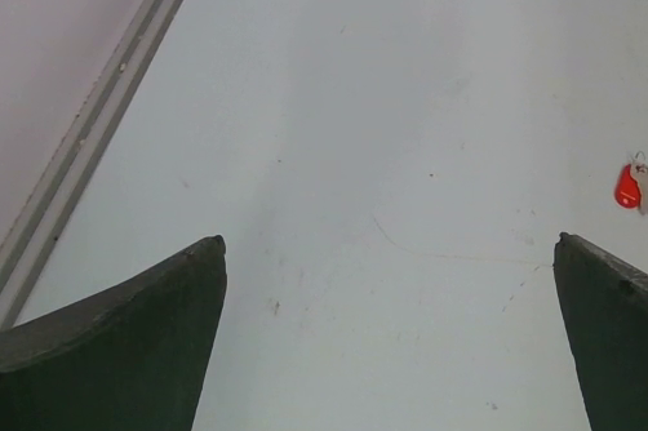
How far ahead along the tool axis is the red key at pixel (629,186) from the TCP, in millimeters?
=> 230mm
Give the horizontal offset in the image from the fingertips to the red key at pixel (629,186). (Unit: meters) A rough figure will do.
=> 0.21m right
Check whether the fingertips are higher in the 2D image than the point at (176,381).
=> yes
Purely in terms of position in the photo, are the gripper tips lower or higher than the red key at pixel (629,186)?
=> lower
